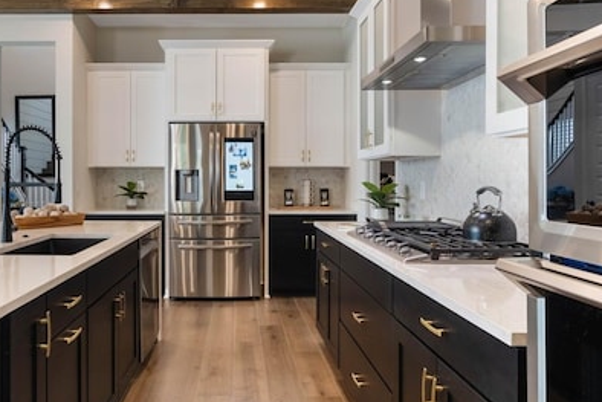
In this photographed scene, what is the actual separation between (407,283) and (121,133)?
4114mm

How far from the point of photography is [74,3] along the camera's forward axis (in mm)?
4258

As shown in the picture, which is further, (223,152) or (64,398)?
(223,152)

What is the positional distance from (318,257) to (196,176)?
172 centimetres

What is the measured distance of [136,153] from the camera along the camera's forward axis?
4865 mm

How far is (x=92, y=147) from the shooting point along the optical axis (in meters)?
4.80

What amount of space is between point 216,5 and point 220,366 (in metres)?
3.39

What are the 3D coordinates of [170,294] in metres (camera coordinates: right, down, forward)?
(-1.33, 0.94, 4.54)

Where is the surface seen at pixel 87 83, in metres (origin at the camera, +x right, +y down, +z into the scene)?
(-2.36, -1.30, 4.74)

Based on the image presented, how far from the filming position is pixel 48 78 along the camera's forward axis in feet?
22.7

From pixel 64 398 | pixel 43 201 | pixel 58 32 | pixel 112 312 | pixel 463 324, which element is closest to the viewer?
pixel 463 324

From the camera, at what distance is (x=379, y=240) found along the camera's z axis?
86.4 inches

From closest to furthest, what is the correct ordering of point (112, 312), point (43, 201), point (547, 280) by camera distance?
1. point (547, 280)
2. point (112, 312)
3. point (43, 201)

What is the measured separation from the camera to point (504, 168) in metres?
2.31

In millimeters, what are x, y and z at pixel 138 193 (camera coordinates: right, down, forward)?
(-1842, -86, 4968)

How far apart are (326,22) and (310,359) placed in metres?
3.74

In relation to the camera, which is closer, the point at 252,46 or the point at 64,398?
the point at 64,398

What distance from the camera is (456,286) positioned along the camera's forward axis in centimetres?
139

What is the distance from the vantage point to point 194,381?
8.95 feet

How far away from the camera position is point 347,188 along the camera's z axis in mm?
5360

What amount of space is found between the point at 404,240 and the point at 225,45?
3422 mm

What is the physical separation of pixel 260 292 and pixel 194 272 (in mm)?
710

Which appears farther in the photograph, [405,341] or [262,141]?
[262,141]
